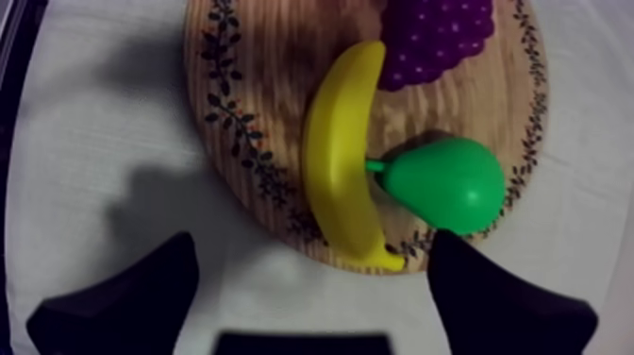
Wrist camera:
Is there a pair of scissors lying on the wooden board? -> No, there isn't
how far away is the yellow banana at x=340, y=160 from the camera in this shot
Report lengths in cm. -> Approx. 18.9 centimeters.
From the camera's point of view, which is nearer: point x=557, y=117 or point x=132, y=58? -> Point x=132, y=58.
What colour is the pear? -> Green
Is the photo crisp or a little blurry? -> The photo is a little soft and blurry.
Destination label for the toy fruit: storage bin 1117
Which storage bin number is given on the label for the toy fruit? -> The toy fruit should go in storage bin 1117.
